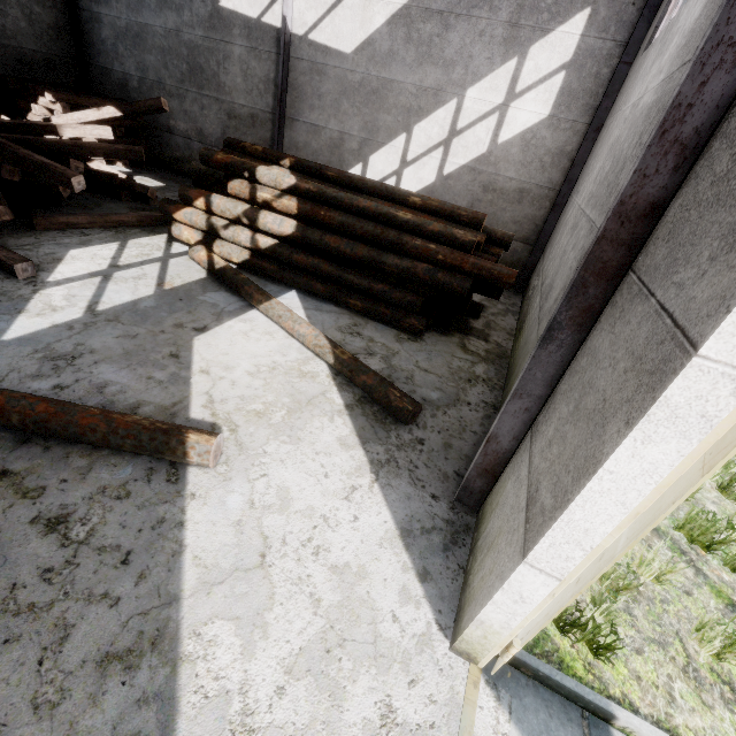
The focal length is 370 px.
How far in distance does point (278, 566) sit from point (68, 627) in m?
1.28

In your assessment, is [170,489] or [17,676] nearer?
[17,676]

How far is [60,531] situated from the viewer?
268cm

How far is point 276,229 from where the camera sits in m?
6.72

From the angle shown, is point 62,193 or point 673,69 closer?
point 673,69

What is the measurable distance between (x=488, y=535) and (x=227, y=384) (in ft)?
10.6

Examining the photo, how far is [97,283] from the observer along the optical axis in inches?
223

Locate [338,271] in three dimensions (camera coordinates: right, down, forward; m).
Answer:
(-0.52, -1.72, 6.58)

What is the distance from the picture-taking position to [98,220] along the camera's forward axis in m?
7.36

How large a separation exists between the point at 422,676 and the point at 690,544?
3.50 meters

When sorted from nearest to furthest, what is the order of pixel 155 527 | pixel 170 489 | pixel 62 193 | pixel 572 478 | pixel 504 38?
pixel 572 478 < pixel 155 527 < pixel 170 489 < pixel 62 193 < pixel 504 38

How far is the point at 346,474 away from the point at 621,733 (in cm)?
267

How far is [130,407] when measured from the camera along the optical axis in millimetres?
3779

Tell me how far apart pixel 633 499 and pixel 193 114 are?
14698 mm

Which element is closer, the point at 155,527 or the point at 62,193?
the point at 155,527

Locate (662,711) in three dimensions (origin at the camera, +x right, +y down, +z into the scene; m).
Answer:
(2.12, 2.47, 2.65)

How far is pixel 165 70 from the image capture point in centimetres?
1130

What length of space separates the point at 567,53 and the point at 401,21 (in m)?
3.76

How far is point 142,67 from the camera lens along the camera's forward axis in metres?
11.5

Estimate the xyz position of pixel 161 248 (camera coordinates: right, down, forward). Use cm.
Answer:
(-406, -234, 725)

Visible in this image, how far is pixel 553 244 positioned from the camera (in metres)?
7.41

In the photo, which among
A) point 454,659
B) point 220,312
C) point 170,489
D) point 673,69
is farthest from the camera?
point 220,312

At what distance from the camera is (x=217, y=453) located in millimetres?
3424
